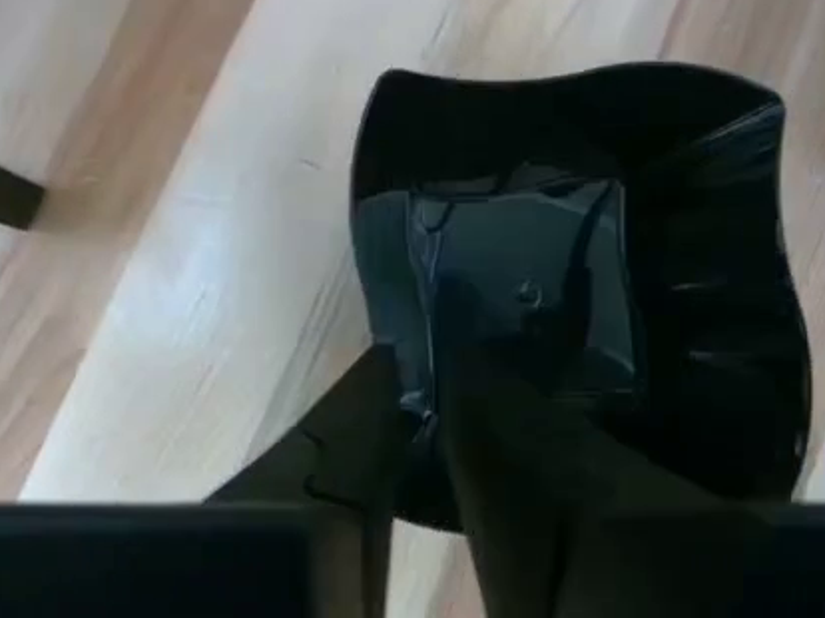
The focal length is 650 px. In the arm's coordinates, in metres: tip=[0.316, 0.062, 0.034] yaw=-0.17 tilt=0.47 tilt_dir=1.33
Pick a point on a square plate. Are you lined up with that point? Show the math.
Square plate: at (660, 240)
Spot straight below the gripper: (401, 368)
Error right in the image ≈ 0.049 m
Error up in the image ≈ 0.026 m
Image right, in the arm's axes = (cos(yaw), sin(yaw)) = (cos(-0.17), sin(-0.17)) = (0.986, -0.169)
Image up, in the arm's axes = (-sin(yaw), cos(yaw)) = (0.169, 0.986)
Move = error right * image right + error up * image up = 0.049 * (0.986, -0.169) + 0.026 * (0.169, 0.986) = (0.053, 0.017) m
Target = tip + move = (0.316, 0.062) + (0.053, 0.017) = (0.369, 0.079) m
Distance to move = sqrt(0.053^2 + 0.017^2) = 0.056 m
Lined up (within 0.02 m)? 0.056 >= 0.02, so no
